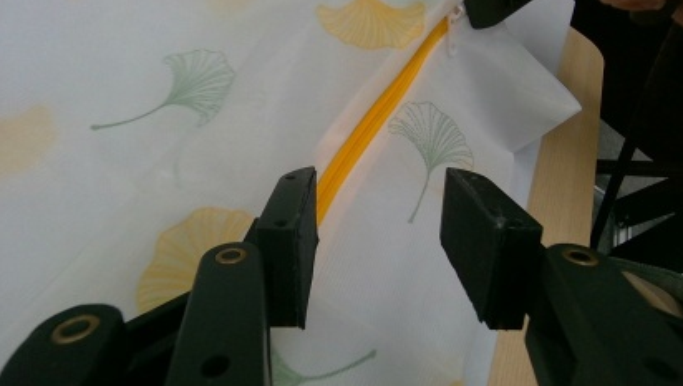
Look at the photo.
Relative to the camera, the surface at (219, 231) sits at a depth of 0.149 m.
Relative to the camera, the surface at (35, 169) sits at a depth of 0.138 m.
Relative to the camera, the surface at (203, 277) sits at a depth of 0.066 m.
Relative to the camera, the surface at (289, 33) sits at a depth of 0.206 m.
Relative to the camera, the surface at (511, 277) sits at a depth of 0.076 m.
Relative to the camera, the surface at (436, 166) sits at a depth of 0.203 m.
